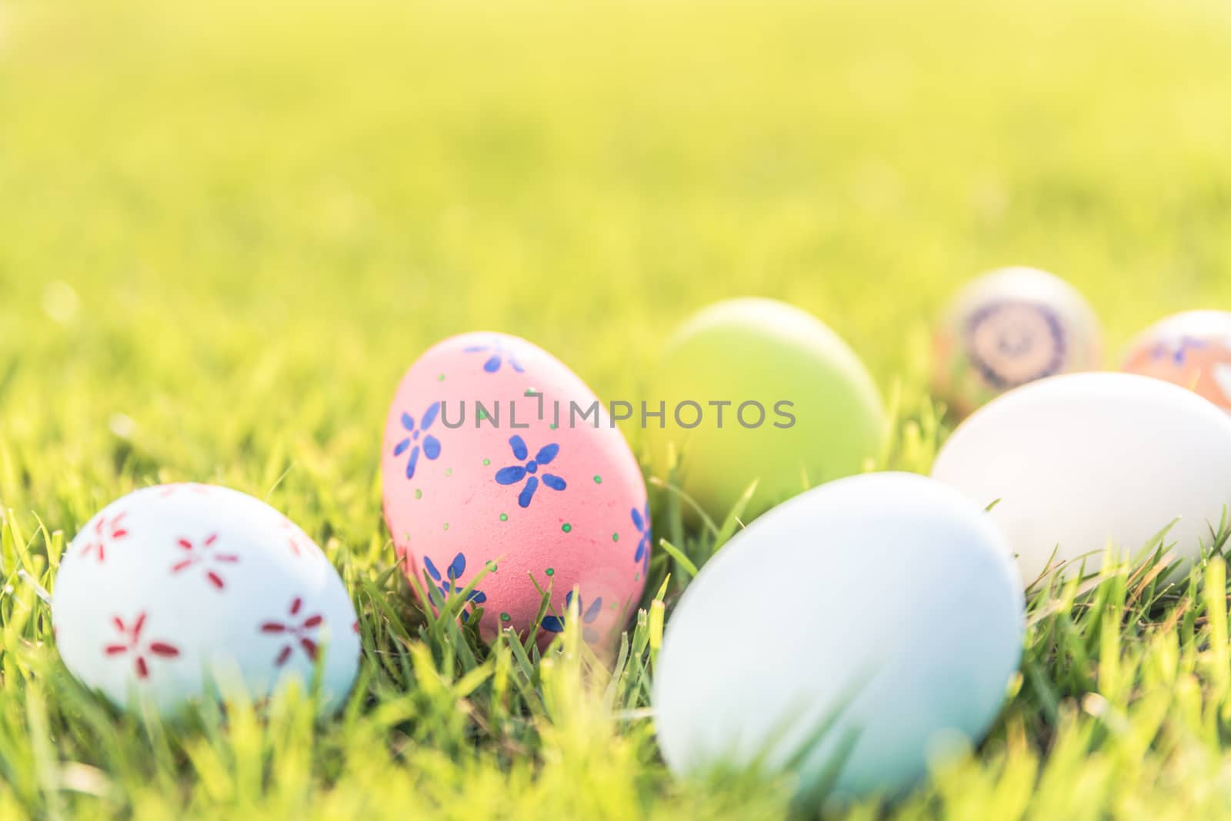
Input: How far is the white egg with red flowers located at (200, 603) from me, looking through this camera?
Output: ~0.231 m.
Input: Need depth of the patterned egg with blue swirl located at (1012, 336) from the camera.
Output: ~0.366 m.
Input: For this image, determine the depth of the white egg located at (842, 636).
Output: ~0.216 m.
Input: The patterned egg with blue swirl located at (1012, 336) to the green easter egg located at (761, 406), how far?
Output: ~0.095 m.
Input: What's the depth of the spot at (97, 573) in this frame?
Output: ~0.235 m.
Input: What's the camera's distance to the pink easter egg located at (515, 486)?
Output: ~0.259 m.
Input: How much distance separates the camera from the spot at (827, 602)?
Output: ~0.218 m.
